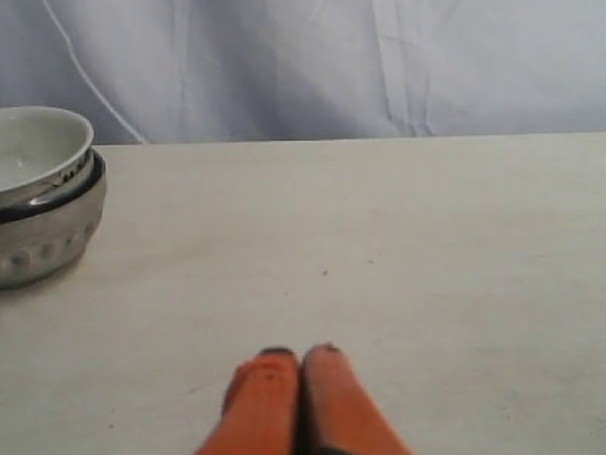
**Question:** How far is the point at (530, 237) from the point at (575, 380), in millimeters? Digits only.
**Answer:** 156

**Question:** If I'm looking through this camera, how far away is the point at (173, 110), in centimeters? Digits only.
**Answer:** 74.1

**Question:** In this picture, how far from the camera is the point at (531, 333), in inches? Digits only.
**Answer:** 17.1

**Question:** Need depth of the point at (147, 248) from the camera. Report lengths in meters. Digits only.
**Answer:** 0.517

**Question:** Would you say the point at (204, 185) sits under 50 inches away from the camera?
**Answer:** yes

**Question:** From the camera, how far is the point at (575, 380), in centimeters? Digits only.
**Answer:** 40.0

